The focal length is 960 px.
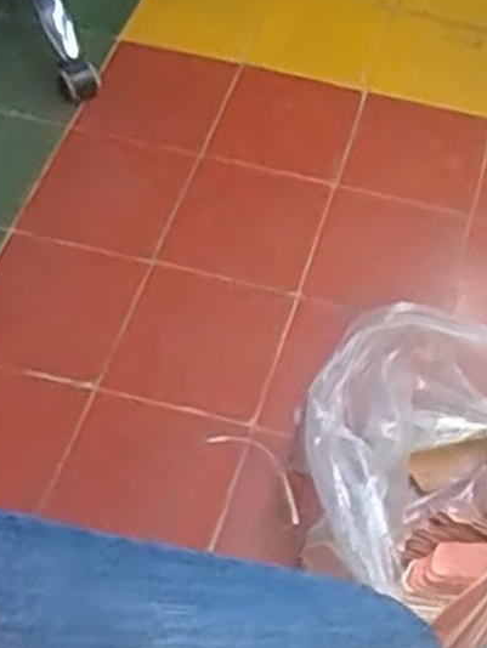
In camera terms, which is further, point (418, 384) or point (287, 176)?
point (287, 176)

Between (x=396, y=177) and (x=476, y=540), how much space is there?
604 millimetres

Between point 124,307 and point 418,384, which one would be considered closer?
point 418,384

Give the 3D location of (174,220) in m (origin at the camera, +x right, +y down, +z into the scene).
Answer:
(-0.091, -0.139, 1.314)

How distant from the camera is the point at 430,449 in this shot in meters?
1.067

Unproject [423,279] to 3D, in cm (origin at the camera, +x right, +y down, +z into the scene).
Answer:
(23.5, -5.8, 124.6)

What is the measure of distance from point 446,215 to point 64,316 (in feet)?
1.710

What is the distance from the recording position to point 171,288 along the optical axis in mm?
1265

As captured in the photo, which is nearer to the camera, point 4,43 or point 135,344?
point 135,344

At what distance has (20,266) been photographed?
129.4 centimetres

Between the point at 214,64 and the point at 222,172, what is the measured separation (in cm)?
20.1

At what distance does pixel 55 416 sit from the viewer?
119.8 cm

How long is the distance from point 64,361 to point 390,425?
43.2cm

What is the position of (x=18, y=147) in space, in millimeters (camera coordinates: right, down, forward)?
(-306, -243, 1375)

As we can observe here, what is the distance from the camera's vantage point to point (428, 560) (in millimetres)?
899

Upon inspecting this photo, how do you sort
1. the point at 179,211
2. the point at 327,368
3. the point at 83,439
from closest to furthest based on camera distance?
1. the point at 327,368
2. the point at 83,439
3. the point at 179,211

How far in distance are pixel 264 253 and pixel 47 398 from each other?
13.09 inches

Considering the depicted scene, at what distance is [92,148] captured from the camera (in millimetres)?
1358

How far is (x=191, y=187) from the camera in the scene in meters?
1.335

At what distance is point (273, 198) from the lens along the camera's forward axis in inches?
52.31

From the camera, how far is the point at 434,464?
1069 mm

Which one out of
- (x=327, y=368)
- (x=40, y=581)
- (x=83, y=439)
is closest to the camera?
(x=40, y=581)

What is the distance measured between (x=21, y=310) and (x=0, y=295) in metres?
0.037
